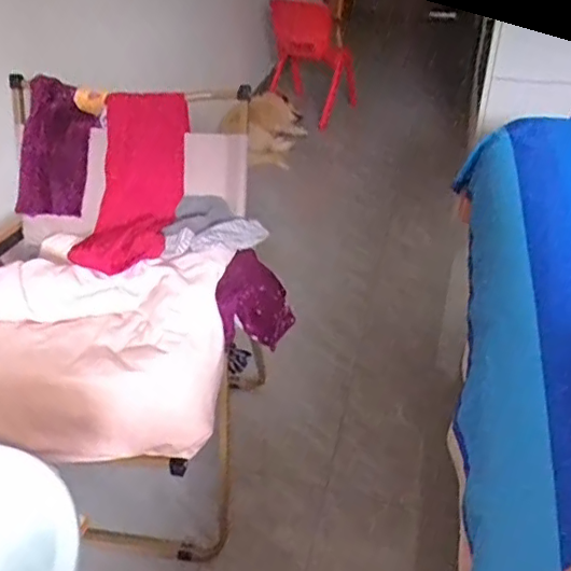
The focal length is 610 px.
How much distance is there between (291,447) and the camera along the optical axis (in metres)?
1.447

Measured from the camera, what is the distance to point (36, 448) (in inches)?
35.69

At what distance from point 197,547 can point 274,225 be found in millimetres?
1510

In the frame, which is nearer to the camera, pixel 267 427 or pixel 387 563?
pixel 387 563

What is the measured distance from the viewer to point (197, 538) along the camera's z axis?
126.0cm

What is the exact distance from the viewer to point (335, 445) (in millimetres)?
1478

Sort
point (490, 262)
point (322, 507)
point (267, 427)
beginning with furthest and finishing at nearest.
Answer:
point (267, 427) > point (322, 507) > point (490, 262)

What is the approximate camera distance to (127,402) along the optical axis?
0.892 metres

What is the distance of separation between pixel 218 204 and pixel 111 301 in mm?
280

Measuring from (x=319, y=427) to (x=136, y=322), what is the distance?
2.146 ft

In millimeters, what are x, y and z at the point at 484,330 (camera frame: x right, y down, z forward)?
(332, 75, 1021)

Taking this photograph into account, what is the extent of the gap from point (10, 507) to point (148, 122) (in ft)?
2.566

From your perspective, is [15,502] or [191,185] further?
[191,185]

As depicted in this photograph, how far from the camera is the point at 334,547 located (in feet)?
4.156

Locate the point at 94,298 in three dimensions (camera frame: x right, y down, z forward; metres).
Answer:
(-0.345, 0.024, 1.101)

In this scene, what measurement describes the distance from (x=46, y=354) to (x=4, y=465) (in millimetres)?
390

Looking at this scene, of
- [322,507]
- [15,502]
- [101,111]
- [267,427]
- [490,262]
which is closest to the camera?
[15,502]

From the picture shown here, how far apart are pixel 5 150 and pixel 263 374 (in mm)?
753

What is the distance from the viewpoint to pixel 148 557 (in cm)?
121.1

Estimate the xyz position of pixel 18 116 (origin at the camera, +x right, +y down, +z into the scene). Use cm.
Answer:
(-53.1, -33.6, 121.8)

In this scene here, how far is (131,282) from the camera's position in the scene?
111.9 cm

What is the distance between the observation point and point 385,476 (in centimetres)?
139.2
